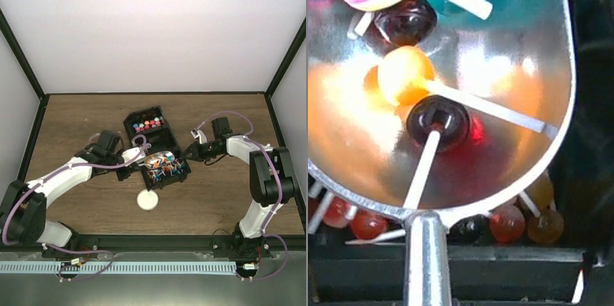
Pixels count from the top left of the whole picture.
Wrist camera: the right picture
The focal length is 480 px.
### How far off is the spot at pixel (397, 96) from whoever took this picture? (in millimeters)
It's 122 millimeters away.

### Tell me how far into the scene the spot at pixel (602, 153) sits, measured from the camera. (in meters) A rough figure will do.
0.16 meters.

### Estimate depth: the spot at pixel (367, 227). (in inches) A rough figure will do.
Its depth is about 7 inches.

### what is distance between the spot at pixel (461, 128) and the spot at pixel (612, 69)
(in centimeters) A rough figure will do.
They're about 6 centimeters apart.

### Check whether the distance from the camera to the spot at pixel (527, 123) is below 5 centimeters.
no

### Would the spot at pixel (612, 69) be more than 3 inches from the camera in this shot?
yes

